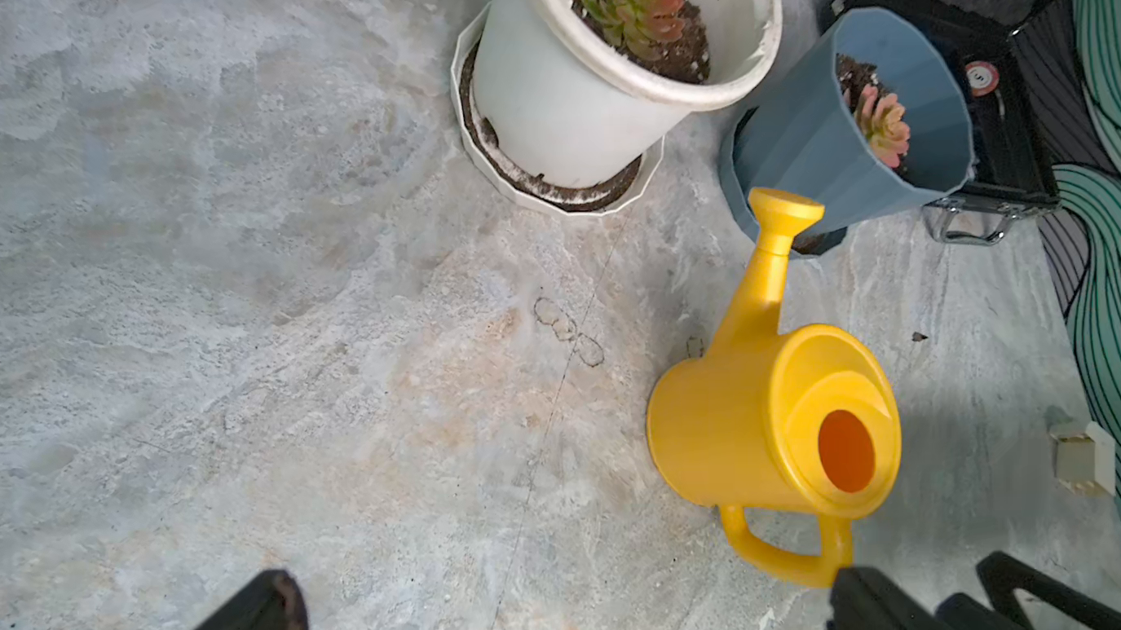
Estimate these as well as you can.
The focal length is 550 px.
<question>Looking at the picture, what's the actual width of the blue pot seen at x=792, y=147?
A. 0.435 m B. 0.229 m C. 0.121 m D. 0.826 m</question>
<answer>C</answer>
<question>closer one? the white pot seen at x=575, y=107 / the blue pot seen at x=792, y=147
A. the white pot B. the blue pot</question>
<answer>A</answer>
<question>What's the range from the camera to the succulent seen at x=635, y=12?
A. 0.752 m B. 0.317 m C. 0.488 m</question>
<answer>B</answer>
